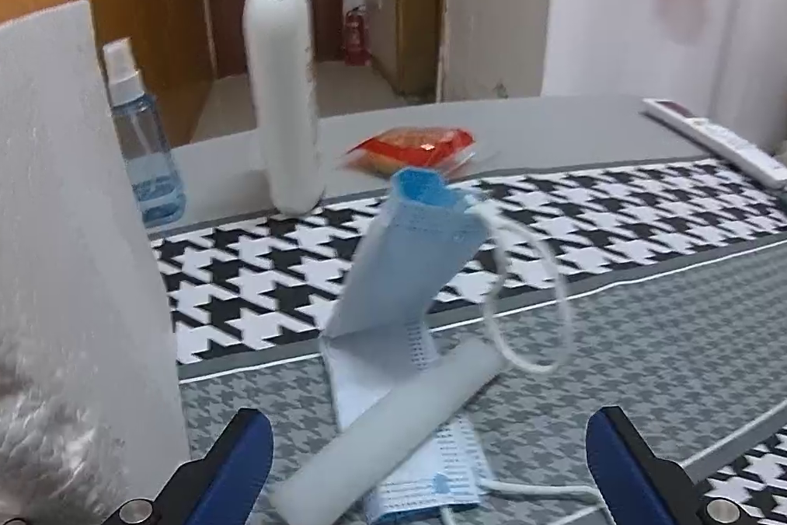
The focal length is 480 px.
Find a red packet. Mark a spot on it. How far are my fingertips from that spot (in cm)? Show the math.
Where the fingertips would meet: at (427, 407), depth ~ 13.1 cm
Red packet: at (417, 147), depth ~ 32.3 cm
Ahead = object depth - fingertip depth = 32.3 - 13.1 = 19.2 cm
Right of the fingertips ~ -0.7 cm
Down from the fingertips ~ -12.9 cm
Straight-line distance = sqrt(ahead**2 + right**2 + down**2) = sqrt(19.2**2 + (-0.7)**2 + (-12.9)**2) = 23.1 cm
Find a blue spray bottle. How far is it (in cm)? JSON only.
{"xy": [145, 147], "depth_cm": 26.4}
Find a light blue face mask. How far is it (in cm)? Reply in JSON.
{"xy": [402, 287], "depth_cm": 18.1}
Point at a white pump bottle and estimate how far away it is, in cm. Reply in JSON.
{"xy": [285, 92], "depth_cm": 24.5}
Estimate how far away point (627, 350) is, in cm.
21.0
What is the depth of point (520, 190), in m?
0.323
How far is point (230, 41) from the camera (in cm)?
310.9
